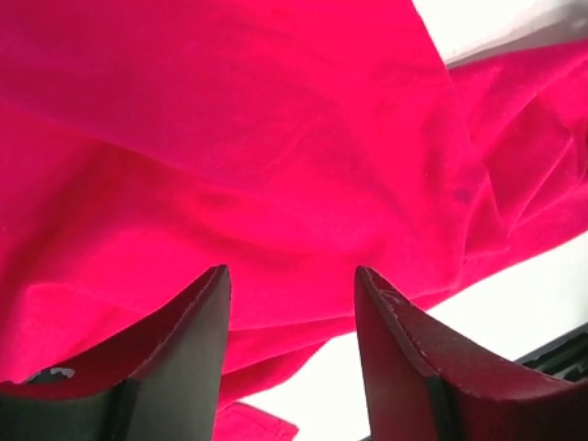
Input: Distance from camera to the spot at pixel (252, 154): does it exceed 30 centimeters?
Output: Nope.
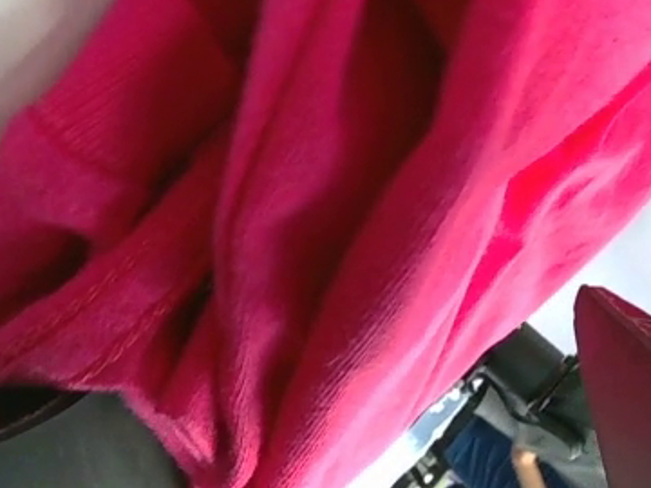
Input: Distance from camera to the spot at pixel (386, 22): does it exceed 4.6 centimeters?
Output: Yep.
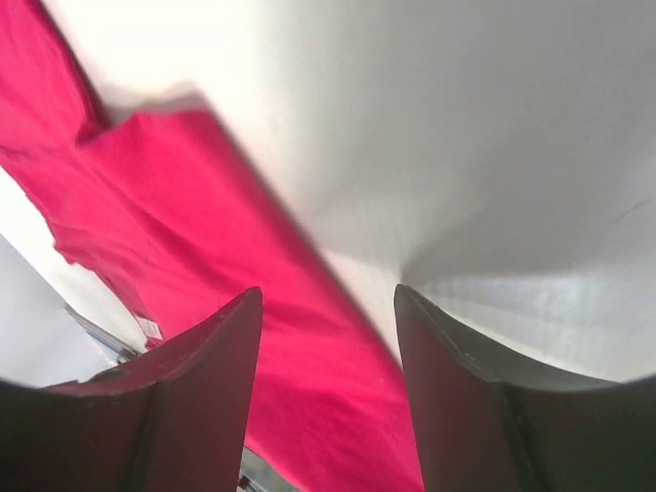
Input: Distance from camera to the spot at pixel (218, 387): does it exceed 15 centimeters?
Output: Nope.
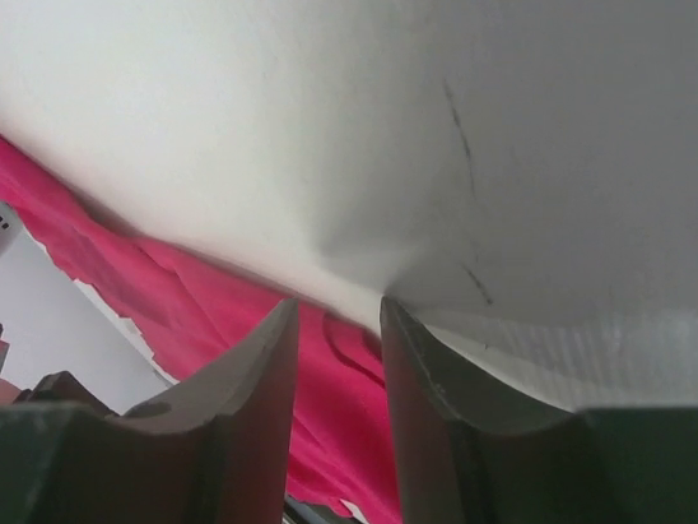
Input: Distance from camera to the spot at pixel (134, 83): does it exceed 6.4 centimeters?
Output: Yep.
